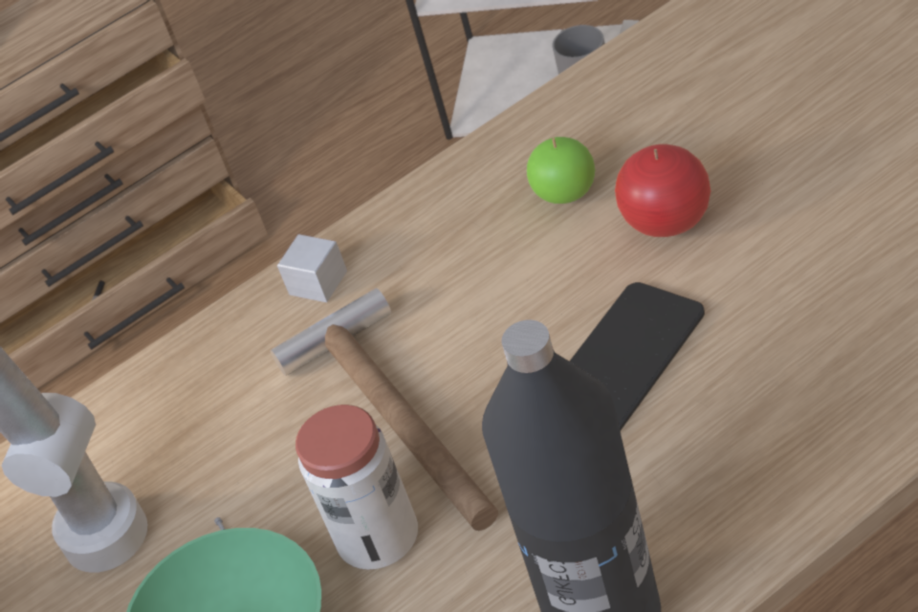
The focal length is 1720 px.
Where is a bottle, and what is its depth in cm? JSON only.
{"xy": [566, 481], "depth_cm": 110.2}
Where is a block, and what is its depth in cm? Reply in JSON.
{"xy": [312, 268], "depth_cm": 155.3}
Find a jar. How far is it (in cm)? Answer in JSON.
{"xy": [356, 486], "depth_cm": 127.9}
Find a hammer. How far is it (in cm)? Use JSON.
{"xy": [385, 399], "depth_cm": 144.6}
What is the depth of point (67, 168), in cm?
247.2
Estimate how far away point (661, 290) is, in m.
1.487
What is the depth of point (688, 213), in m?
1.496
